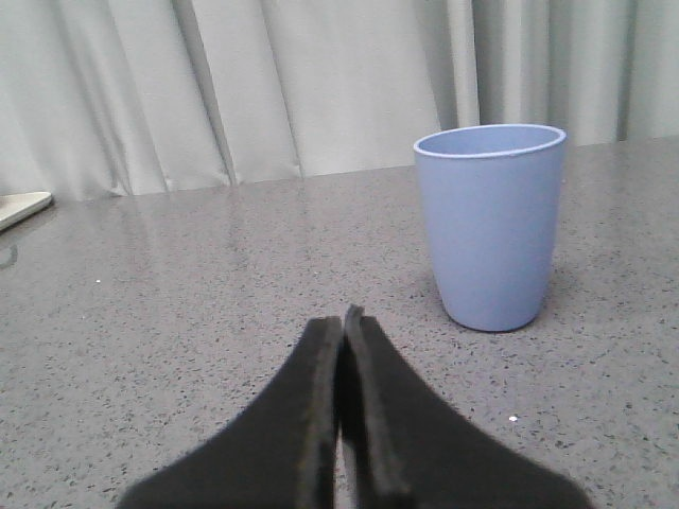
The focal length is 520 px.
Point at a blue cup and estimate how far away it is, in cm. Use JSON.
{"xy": [490, 225], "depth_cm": 26.1}
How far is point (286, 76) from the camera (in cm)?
64.0
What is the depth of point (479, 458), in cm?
6.5
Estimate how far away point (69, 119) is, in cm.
64.9
